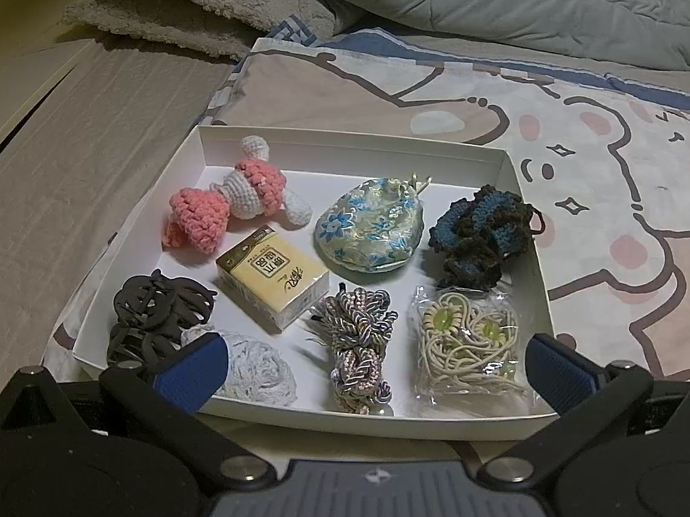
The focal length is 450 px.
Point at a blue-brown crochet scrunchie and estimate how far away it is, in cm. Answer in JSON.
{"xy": [483, 238], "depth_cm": 32.0}
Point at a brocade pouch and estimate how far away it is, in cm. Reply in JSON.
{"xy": [369, 227], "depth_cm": 35.5}
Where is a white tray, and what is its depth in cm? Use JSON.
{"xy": [353, 145], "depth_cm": 42.3}
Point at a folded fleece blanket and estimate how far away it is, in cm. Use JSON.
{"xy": [184, 3], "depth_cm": 62.1}
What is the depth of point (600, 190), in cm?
44.0
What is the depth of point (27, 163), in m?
0.446
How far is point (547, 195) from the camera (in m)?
0.433
